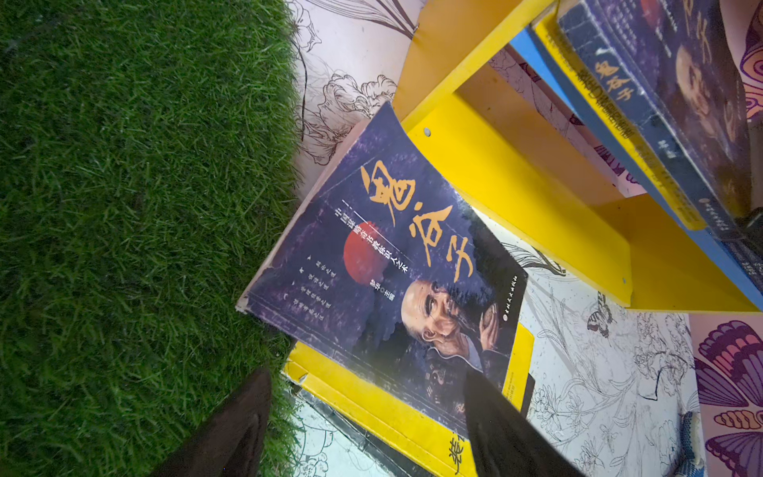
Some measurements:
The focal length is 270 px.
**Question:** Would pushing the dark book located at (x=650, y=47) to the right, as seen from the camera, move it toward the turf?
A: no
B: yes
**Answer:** A

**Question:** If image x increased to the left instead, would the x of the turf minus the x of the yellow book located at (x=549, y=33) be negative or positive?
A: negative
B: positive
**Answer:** B

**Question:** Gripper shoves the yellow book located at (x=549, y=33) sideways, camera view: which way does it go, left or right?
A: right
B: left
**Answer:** A

